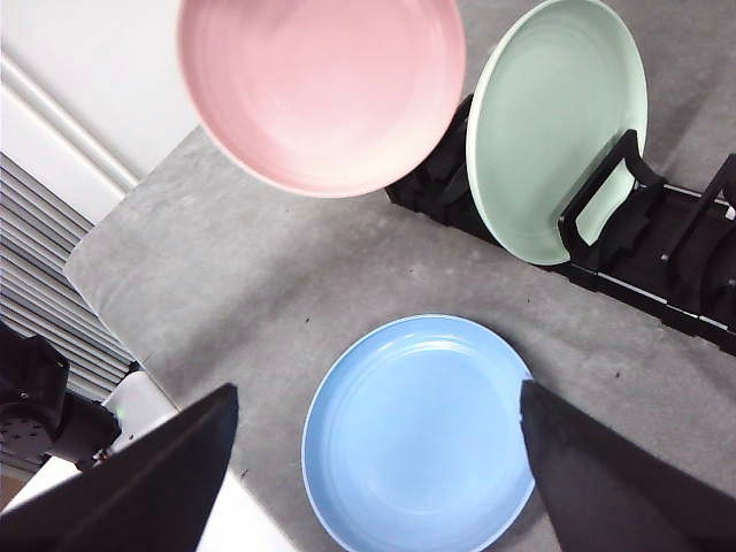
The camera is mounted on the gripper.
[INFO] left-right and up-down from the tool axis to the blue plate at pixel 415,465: Right: 3.0 cm, then down: 21.7 cm.
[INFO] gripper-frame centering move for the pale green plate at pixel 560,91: Right: 14.5 cm, then up: 5.8 cm.
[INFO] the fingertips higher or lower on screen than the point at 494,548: Higher.
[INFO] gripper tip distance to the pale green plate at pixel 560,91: 36.8 cm.
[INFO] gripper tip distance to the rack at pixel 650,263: 37.5 cm.
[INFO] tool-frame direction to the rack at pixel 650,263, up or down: Down.
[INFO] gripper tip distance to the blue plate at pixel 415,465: 31.3 cm.
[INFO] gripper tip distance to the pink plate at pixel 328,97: 31.8 cm.
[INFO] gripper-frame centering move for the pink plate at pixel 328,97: Left: 3.7 cm, then up: 5.5 cm.
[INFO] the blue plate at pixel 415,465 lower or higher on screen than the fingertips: Lower.
